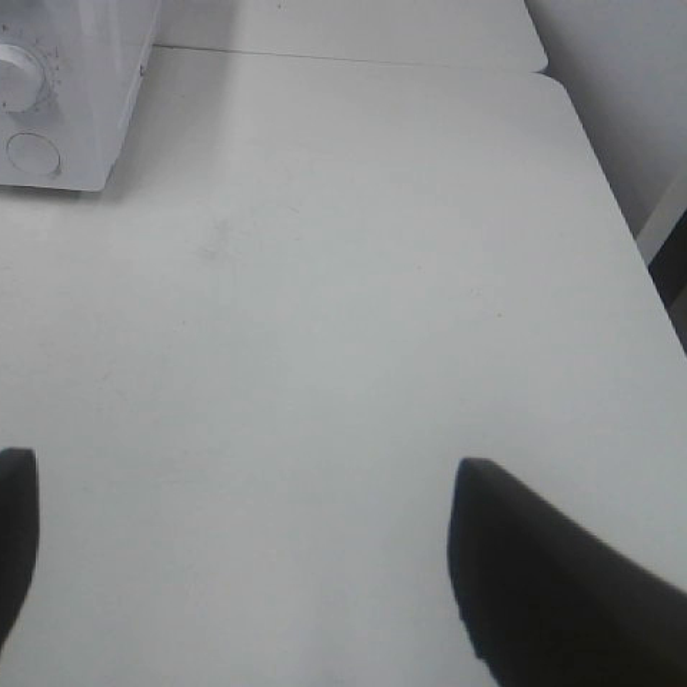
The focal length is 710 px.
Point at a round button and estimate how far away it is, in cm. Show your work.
Location: (32, 153)
Endpoints: (7, 154), (59, 154)
Size in the image = 59 - 7 = 52 px
Actual size ~ 3.6 cm
Depth = focal length * actual size / size in the image = 710 * 3.6 / 52 = 49.2 cm
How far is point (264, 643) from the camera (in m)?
0.327
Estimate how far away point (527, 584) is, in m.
0.110
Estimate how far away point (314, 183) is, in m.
0.554
